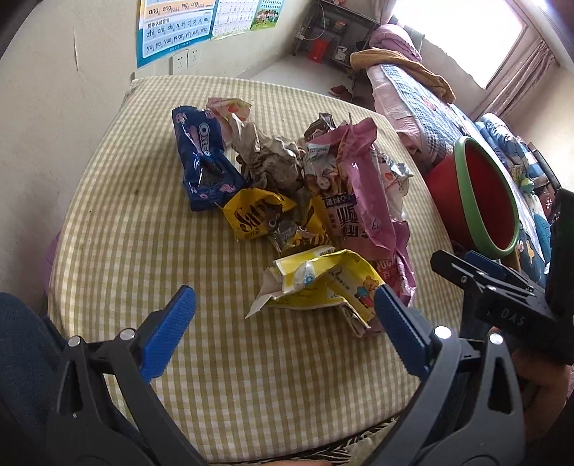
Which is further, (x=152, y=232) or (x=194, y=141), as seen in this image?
(x=194, y=141)

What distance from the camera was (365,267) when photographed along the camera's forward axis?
17.5 cm

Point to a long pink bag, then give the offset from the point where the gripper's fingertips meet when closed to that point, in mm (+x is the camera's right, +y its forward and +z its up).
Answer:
(359, 201), offset (66, 58, 56)

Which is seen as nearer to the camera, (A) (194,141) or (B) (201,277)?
(B) (201,277)

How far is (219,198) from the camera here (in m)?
0.200

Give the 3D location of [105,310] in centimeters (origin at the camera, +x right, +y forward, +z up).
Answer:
(-15.1, 12.8, -7.2)

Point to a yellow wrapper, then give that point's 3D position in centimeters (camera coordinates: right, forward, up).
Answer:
[255, 215], at (-2.8, 20.0, 0.8)

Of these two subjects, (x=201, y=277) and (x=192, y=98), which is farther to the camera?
(x=192, y=98)

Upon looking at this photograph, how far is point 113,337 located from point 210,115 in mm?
237

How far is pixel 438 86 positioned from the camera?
38.81 inches

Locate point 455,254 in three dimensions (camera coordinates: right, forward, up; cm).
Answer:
(30.9, 31.3, -5.4)

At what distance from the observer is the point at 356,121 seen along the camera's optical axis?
38.6 centimetres

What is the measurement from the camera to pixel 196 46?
1.894 feet

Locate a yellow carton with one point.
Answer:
[323,283]

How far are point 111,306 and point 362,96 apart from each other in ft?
5.829

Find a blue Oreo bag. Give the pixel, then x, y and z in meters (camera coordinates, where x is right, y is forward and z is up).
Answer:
(201, 161), at (-0.088, 0.214, 0.066)

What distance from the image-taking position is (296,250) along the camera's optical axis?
0.184 metres

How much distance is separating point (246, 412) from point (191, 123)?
27.9 cm

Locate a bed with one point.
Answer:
(423, 97)

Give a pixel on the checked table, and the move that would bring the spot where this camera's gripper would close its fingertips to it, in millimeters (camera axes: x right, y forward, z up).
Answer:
(118, 229), offset (-157, 34, 30)

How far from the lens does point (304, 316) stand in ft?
0.604

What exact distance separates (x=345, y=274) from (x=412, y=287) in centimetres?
8.4

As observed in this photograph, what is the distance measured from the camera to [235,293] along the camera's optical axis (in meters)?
0.176
